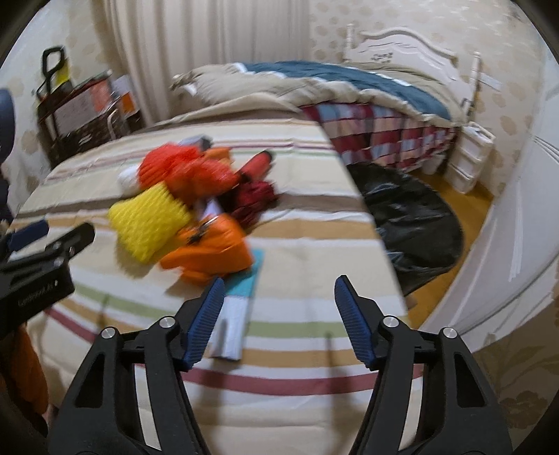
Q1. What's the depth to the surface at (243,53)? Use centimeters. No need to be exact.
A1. 158 cm

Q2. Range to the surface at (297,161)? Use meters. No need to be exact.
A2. 0.28 m

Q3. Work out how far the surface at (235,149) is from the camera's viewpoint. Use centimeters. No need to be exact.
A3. 31 cm

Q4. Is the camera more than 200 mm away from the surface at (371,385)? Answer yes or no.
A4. No

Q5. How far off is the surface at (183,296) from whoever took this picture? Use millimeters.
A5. 149 mm

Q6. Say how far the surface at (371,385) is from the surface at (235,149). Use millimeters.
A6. 328 mm

